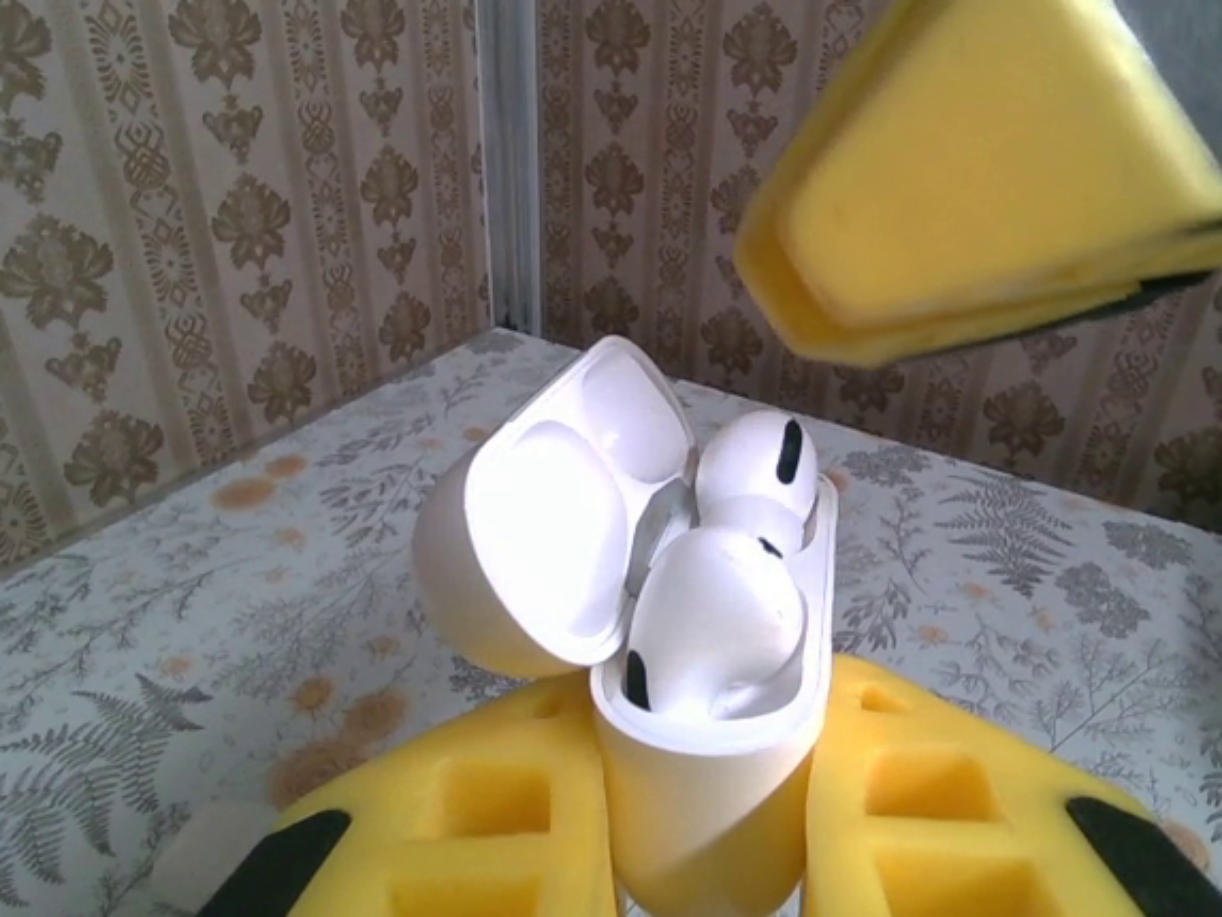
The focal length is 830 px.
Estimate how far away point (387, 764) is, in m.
0.068
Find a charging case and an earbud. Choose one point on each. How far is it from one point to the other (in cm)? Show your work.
Charging case: at (542, 532), depth ≈ 7.2 cm
Earbud: at (717, 623), depth ≈ 6.9 cm
Difference across the image ≈ 1.7 cm
Depth difference = 7.2 − 6.9 = 0.3 cm
Straight-line distance = √(difference across the image² + depth difference²) = √(1.7² + 0.3²) = 1.7 cm
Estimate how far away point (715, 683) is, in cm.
7.0
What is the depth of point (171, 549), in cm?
53.5
